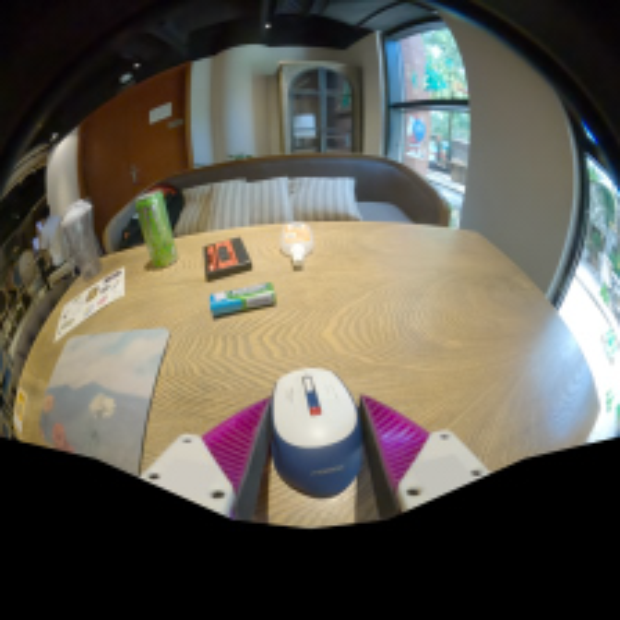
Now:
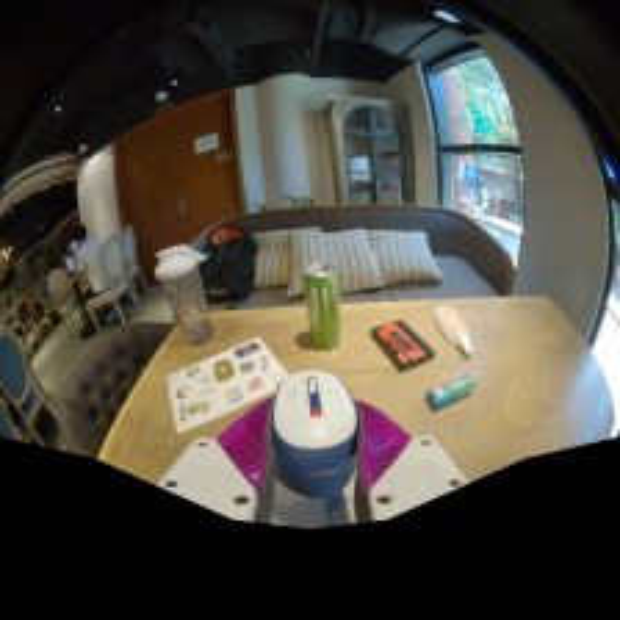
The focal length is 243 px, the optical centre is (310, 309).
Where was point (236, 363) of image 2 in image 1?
[101, 288]
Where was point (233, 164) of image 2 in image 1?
[183, 130]
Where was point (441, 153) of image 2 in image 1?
[391, 110]
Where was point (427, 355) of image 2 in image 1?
[242, 265]
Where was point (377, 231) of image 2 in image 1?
[300, 178]
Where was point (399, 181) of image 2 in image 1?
[348, 137]
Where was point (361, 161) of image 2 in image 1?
[306, 119]
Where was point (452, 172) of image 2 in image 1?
[401, 128]
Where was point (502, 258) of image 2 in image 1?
[435, 201]
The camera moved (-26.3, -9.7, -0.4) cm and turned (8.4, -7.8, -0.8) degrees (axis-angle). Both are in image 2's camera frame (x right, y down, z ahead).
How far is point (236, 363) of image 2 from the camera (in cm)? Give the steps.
Match in image 1: (101, 288)
Lens distortion: too large to triangulate
Depth ≈ 44.0 cm
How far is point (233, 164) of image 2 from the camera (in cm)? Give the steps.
Match in image 1: (183, 130)
Lens distortion: too large to triangulate
Depth ≈ 245.4 cm
